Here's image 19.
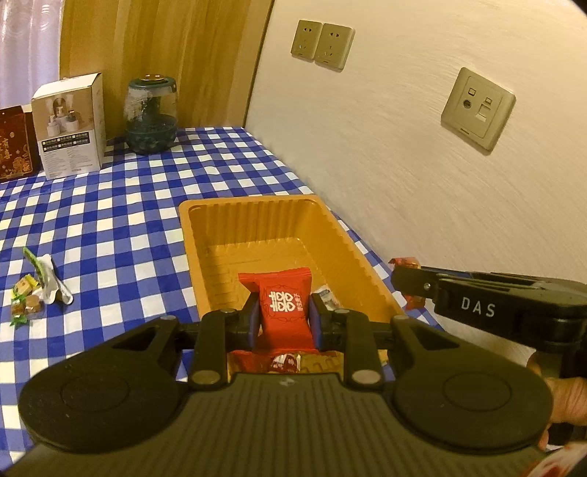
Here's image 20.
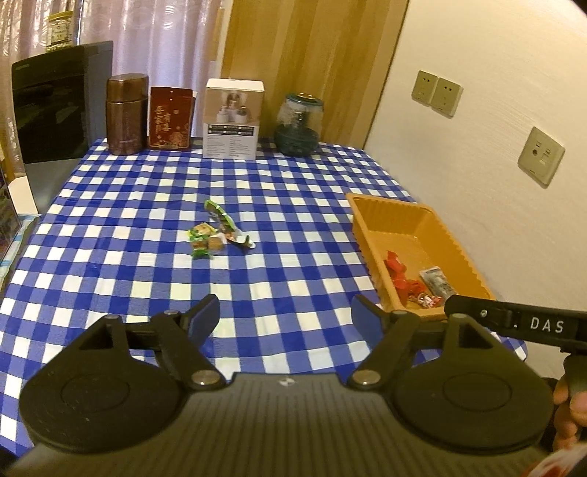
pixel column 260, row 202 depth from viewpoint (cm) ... 53.9
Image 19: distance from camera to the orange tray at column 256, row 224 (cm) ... 40.0
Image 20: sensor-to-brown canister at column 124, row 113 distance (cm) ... 52.4
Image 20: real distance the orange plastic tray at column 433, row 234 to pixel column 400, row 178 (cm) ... 29.1
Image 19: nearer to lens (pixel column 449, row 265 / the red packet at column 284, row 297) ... red packet at column 284, row 297
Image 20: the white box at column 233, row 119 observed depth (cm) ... 59.3
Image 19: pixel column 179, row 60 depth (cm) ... 52.3
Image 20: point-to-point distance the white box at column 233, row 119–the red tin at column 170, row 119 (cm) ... 15.8
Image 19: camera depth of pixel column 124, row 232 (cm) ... 36.5
